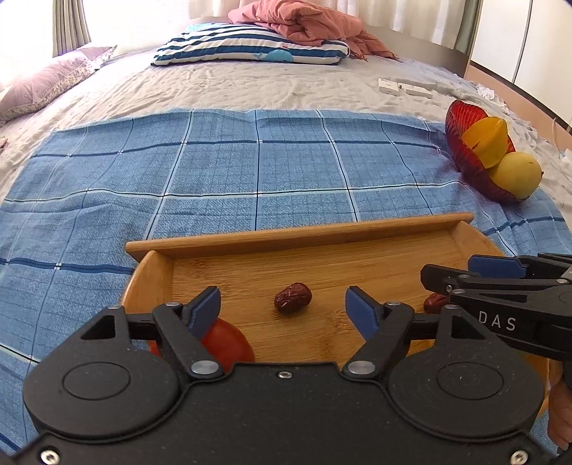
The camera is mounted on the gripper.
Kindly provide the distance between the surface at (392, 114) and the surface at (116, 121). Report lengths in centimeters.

55.6 centimetres

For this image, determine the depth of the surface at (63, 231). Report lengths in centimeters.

23.3 centimetres

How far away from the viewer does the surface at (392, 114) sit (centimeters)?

51.5 centimetres

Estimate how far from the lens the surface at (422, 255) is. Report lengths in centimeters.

24.6 centimetres

